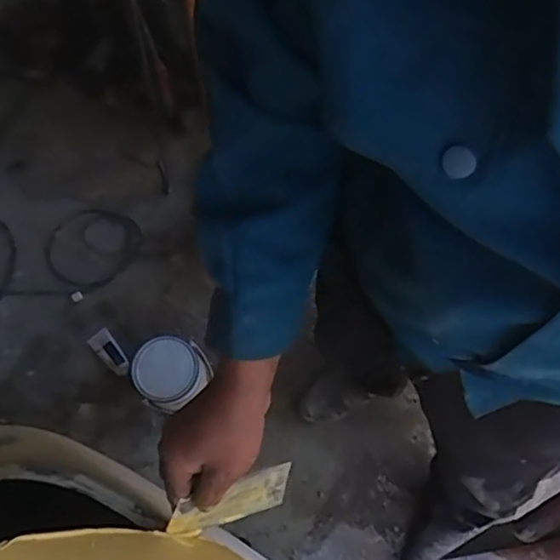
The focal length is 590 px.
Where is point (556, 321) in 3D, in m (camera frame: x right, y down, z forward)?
(0.134, 0.020, 0.284)

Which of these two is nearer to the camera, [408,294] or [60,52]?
[408,294]

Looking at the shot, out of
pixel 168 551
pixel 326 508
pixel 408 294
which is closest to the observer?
pixel 408 294

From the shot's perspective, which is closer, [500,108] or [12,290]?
[500,108]

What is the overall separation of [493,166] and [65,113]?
5.014 ft

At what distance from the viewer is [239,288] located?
0.480 meters

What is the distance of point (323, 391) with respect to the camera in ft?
4.408

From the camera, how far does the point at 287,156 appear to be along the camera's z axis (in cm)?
45.8

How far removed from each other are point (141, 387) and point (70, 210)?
57.1 centimetres

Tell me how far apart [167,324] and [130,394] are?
19.7cm

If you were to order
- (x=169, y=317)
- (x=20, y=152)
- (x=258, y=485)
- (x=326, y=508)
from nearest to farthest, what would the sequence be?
(x=258, y=485) < (x=326, y=508) < (x=169, y=317) < (x=20, y=152)

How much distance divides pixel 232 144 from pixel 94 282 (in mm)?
1146

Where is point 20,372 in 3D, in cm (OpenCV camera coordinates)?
(-64.2, 22.9, 145.1)

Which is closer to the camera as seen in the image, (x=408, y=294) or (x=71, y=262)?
(x=408, y=294)

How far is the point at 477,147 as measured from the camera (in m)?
0.251

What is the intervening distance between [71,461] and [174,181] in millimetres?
1031

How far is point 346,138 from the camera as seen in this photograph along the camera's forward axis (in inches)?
10.62

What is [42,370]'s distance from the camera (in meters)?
1.451

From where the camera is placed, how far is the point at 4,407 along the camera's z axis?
1.425 meters

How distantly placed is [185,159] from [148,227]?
207mm

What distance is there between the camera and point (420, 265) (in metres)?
0.341

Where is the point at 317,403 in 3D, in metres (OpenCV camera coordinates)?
(0.086, 0.281, 1.331)

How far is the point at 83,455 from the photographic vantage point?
66.1 cm
